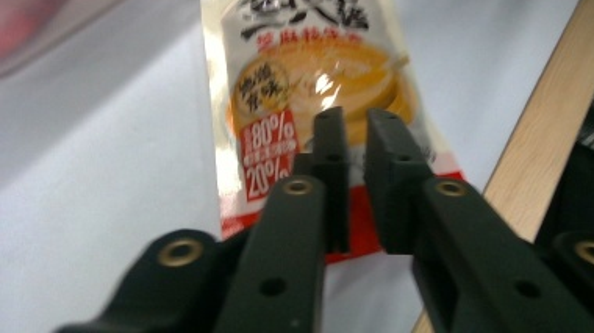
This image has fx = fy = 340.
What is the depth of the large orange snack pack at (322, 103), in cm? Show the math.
Real span ≈ 8.7 cm
Edge pixels: (213, 114), (418, 95)
Span in pixels = √((418 - 213)² + (114 - 95)²) = 206 px
Distance = focal length · real span / span in pixels = 340 · 8.7 / 206 = 14.4 cm
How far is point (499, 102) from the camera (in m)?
0.158
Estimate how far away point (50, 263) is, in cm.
11.8
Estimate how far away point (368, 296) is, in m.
0.119
